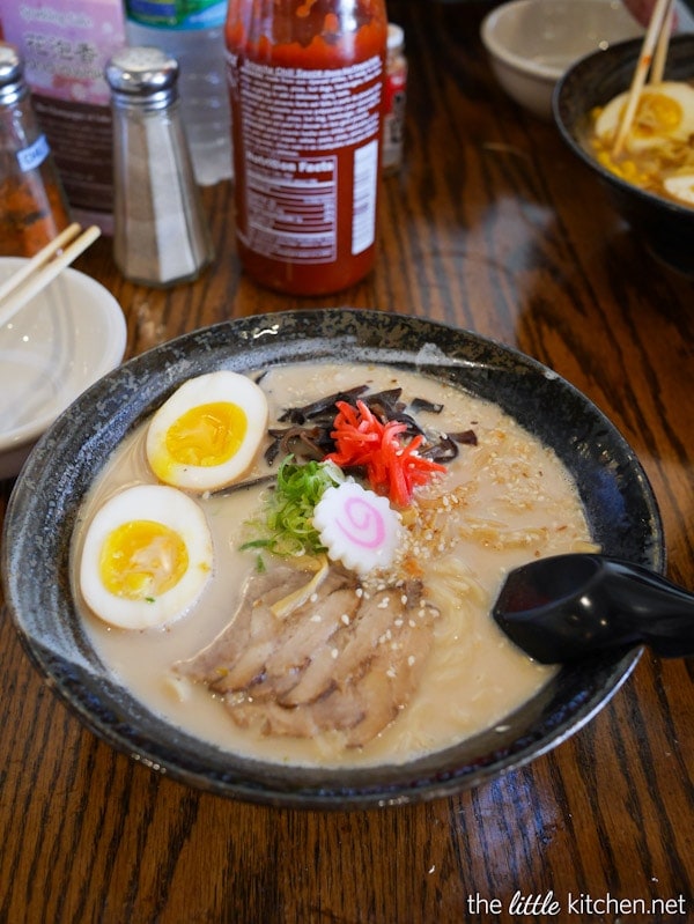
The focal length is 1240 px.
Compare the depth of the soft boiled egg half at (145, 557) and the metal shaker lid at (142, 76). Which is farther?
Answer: The metal shaker lid.
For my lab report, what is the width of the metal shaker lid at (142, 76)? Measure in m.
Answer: 0.031 m, roughly.
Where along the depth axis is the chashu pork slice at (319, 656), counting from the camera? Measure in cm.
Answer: Around 40.6 cm.
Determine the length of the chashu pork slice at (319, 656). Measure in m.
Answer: Roughly 0.083 m at its longest.
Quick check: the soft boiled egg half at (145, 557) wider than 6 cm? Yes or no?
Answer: No
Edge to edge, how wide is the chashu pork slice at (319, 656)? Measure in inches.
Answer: About 2.1 in, judging by the image.
